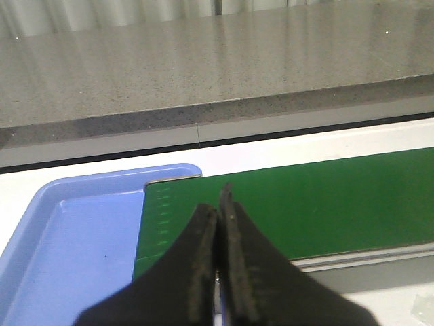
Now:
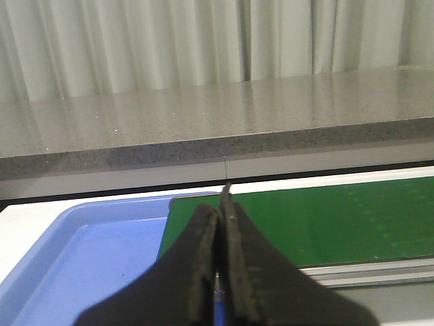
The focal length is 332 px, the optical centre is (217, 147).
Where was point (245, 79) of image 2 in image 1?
[216, 13]
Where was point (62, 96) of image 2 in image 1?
[16, 35]
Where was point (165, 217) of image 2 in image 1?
[141, 190]
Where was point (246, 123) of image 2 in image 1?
[217, 84]
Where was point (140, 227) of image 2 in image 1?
[118, 201]
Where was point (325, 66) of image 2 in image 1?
out of view
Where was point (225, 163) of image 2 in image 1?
[197, 127]
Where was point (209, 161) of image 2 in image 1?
[181, 127]
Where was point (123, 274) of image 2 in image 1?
[106, 255]
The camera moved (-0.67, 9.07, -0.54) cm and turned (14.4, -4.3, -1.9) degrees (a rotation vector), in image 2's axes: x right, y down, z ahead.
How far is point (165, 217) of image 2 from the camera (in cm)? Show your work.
In image 1: (141, 190)
Lens distortion: small
With the camera's turn undone = (141, 190) rotated by (-14.4, 4.3, 1.9) degrees = (160, 276)
Parallax in y = 276 - 217 = 59 px
Pixels from centre = 276 - 147 = 129 px
Depth = (focal length * move down - pixels from centre * move ahead) / parallax = (332 * 9.07 - 129 * (-0.54)) / 59 = (3011.24 - (-69.66)) / 59 = 3080.9 / 59 = 52.2 cm
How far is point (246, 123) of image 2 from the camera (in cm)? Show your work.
In image 1: (217, 84)
Lens distortion: small
With the camera's turn undone = (217, 84) rotated by (-14.4, 4.3, 1.9) degrees = (243, 169)
Parallax in y = 169 - 123 = 46 px
Pixels from centre = 169 - 147 = 22 px
Depth = (focal length * move down - pixels from centre * move ahead) / parallax = (332 * 9.07 - 22 * (-0.54)) / 46 = (3011.24 - (-11.88)) / 46 = 3023.12 / 46 = 65.7 cm
